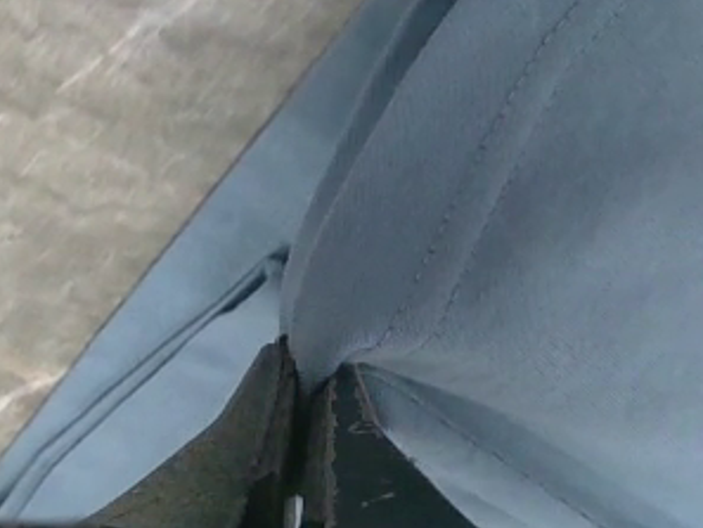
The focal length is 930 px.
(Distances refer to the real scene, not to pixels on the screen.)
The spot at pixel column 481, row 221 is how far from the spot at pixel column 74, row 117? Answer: 9.0 cm
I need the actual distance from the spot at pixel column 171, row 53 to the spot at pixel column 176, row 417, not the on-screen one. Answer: 9.6 cm
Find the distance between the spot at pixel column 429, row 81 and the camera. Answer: 18.2 cm
